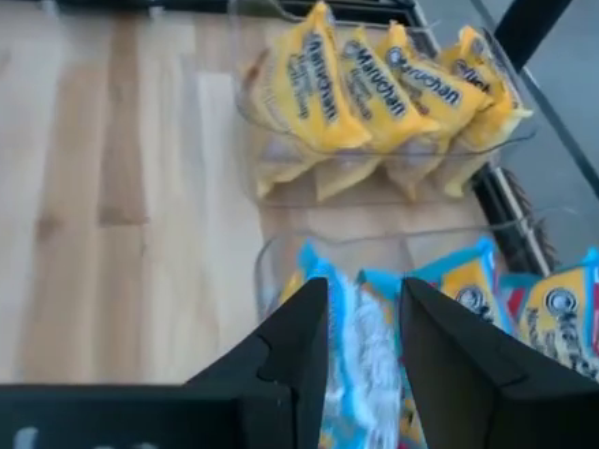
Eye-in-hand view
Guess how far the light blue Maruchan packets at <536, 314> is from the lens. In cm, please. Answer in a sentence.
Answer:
Measured from the camera, the light blue Maruchan packets at <536, 314> is 29.9 centimetres away.
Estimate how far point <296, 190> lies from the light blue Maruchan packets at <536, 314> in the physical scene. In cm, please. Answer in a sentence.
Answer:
Taking depth into account, the light blue Maruchan packets at <536, 314> and point <296, 190> are 22.9 centimetres apart.
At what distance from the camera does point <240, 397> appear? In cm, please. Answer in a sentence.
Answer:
The z-distance from the camera to point <240, 397> is 3.5 centimetres.
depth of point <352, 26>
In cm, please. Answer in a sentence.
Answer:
The depth of point <352, 26> is 57.3 centimetres.
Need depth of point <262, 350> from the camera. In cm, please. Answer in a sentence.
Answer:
Along the camera's viewing axis, point <262, 350> is 6.7 centimetres out.
